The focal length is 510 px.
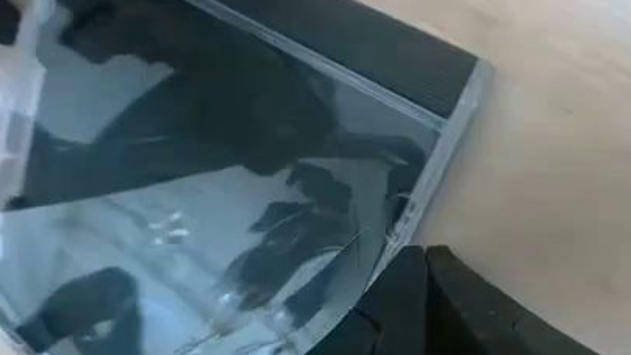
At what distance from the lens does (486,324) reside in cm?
6.8

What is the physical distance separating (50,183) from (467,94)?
0.130m

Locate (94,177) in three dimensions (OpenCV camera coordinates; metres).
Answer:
(-0.062, 0.000, 0.153)

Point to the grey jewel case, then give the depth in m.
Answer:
[219,191], 0.131 m

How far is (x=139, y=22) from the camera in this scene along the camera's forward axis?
5.34 inches

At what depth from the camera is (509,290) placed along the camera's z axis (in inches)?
3.54

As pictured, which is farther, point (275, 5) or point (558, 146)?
point (275, 5)

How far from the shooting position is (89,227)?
15.7cm

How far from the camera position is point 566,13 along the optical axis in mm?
79

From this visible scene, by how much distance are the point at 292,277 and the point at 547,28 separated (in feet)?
0.253

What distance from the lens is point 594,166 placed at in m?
0.080

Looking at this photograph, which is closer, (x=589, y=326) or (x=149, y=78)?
(x=589, y=326)

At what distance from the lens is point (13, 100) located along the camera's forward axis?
164 mm

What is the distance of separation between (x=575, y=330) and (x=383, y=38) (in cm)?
6.5

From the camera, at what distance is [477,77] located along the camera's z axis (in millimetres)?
89

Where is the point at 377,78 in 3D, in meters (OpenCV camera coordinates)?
(0.013, -0.020, 0.103)

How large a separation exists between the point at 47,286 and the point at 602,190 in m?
0.161

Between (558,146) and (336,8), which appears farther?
(336,8)
